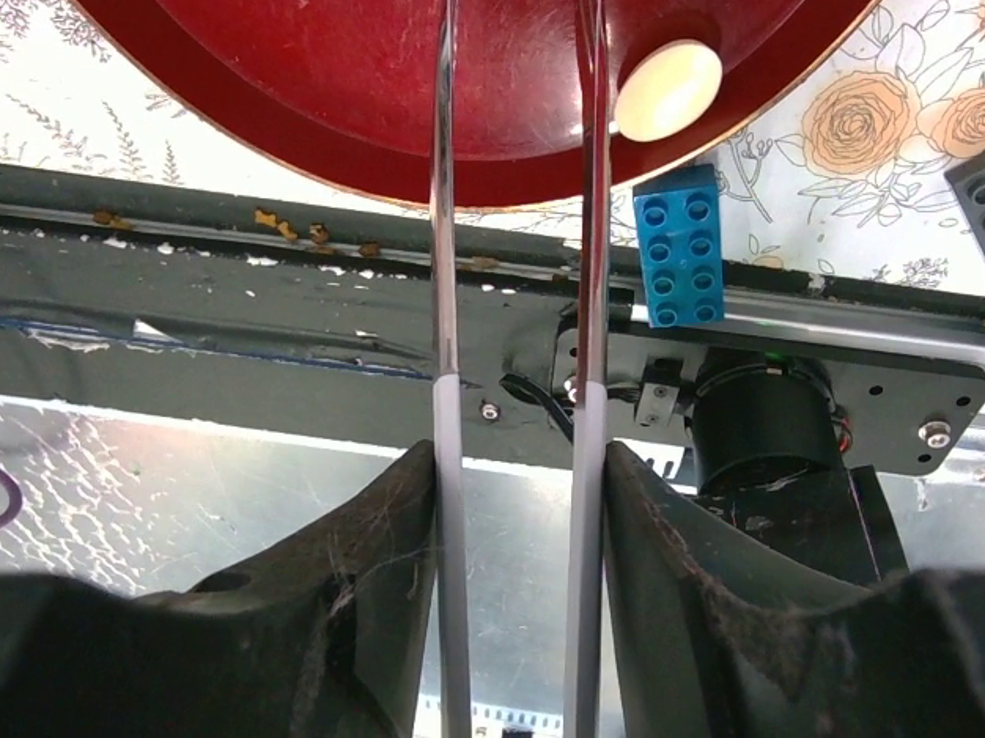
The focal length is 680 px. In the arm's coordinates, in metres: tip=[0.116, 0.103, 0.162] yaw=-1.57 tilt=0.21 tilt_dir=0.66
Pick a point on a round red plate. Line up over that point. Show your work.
Round red plate: at (298, 60)
Spot straight below the gripper: (572, 174)
Gap right in the image ~ -0.106 m
Gap up in the image ~ 0.034 m
Image right, in the arm's axes = (cos(yaw), sin(yaw)) = (cos(-1.57), sin(-1.57)) = (0.001, -1.000)
Image up, in the arm's axes = (-sin(yaw), cos(yaw)) = (1.000, 0.001)
Move = gap right * image right + gap up * image up = -0.106 * (0.001, -1.000) + 0.034 * (1.000, 0.001) = (0.034, 0.106) m
Goal = tip + move = (0.116, 0.103) + (0.034, 0.106) = (0.150, 0.209) m
Length of the move = sqrt(0.034**2 + 0.106**2) = 0.111 m
Lined up before the move (within 0.02 m)? 0.111 >= 0.02, so no
